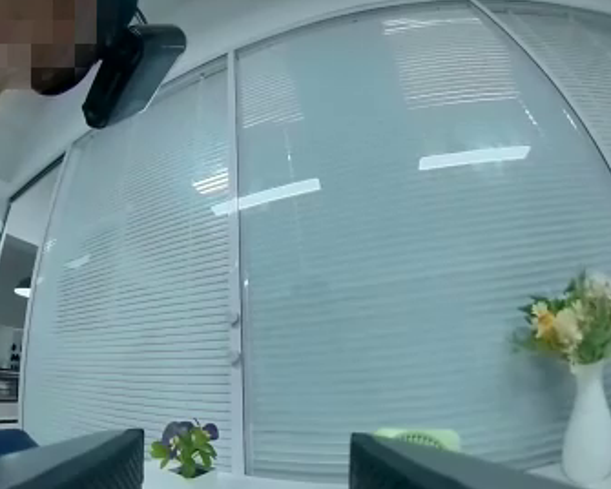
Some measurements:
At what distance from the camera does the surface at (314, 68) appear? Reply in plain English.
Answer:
Relative to the camera, the surface at (314, 68) sits at a depth of 970 mm.
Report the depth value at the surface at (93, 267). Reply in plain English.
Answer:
From the viewpoint of this photo, the surface at (93, 267) is 840 mm away.
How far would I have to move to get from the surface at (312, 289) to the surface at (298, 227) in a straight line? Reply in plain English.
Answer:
From the surface at (312, 289) to the surface at (298, 227) it is 169 mm.
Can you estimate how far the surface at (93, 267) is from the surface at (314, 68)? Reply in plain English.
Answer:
Between the surface at (314, 68) and the surface at (93, 267), the distance is 1101 mm.
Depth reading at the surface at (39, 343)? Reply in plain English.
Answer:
The surface at (39, 343) has a depth from the camera of 752 mm.
